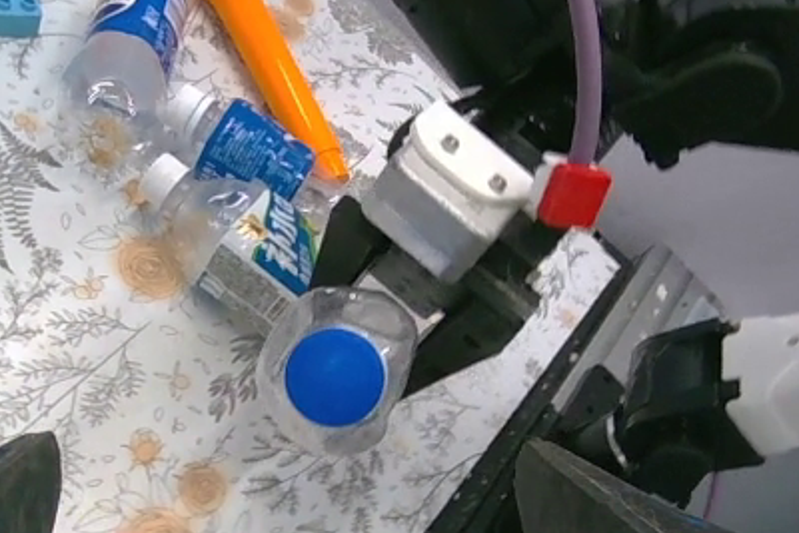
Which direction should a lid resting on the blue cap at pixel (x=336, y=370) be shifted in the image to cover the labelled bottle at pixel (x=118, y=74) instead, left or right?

left

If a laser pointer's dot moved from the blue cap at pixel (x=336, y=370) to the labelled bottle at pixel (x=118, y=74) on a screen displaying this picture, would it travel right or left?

left

